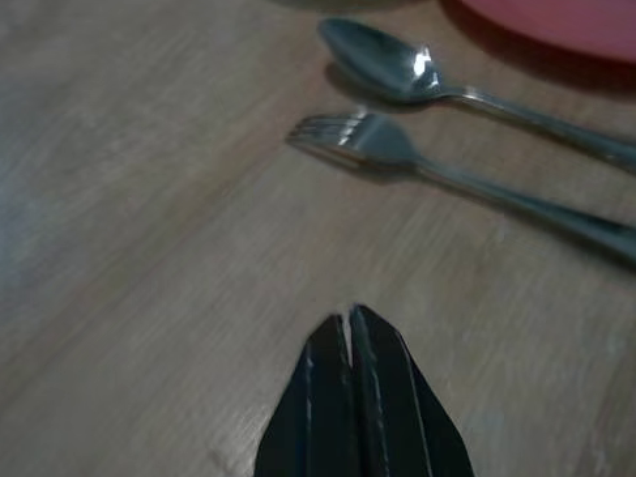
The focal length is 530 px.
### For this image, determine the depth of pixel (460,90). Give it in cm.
21 cm

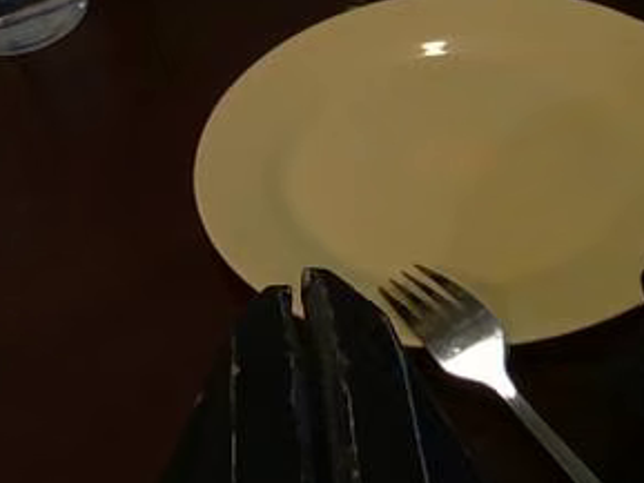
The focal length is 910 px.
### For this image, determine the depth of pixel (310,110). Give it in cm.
39 cm

